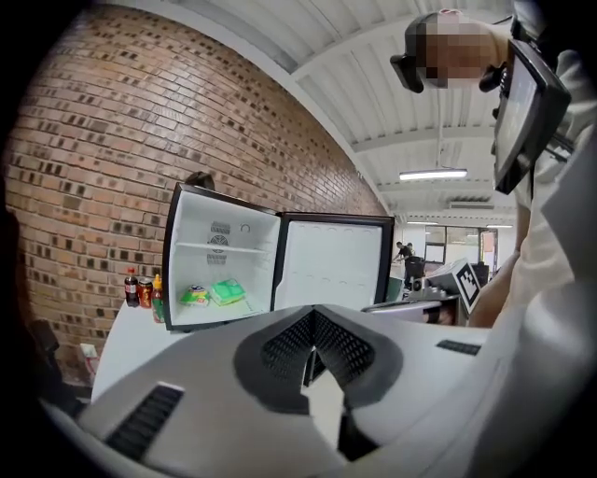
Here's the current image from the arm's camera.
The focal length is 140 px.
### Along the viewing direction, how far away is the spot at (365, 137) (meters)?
1.669 meters.

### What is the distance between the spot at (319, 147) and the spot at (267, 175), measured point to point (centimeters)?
71.8 centimeters.

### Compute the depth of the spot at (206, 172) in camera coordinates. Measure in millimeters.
638 millimeters.

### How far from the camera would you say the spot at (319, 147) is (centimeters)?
126.7 centimeters.

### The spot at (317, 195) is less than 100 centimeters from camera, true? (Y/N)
N.

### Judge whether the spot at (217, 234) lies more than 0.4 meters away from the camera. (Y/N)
Y.

